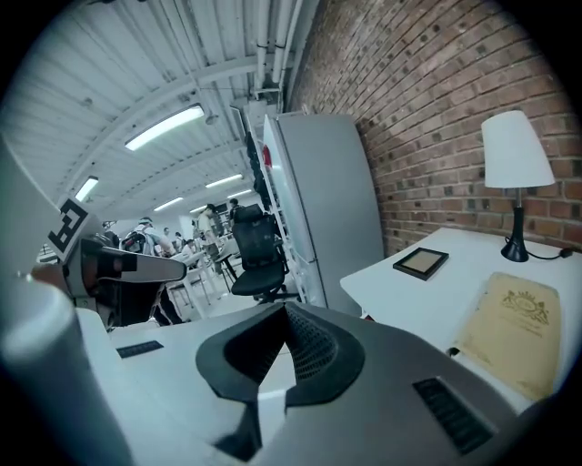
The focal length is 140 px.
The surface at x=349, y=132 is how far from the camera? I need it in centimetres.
Roughly 70 cm.
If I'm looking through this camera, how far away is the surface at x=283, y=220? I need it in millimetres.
Roughly 1227 mm.
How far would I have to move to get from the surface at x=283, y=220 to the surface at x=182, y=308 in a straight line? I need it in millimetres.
Roughly 2234 mm.
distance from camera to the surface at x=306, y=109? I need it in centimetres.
Roughly 114 cm.
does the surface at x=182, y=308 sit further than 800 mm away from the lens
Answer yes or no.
Yes.
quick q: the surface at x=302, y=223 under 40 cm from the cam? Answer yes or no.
No.
